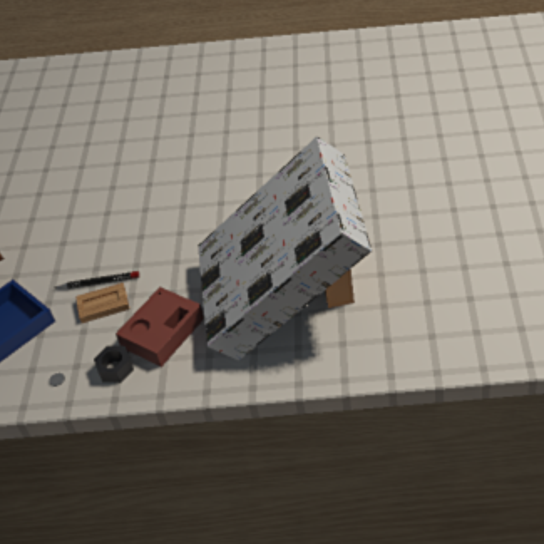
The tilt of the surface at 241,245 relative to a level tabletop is 40 degrees.
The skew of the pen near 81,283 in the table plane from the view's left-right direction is 5 degrees.
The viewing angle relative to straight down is 44 degrees.
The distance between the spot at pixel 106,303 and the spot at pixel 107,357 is 3.4 inches.
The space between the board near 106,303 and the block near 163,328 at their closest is 1.2 inches.
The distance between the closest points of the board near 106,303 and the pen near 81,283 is 0.4 inches.
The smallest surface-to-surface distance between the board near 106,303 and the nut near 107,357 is 2.6 inches.
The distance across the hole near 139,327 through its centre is 1.0 inches.
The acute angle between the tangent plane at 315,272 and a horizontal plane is 90 degrees.
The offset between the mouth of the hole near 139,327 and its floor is 0.3 inches.
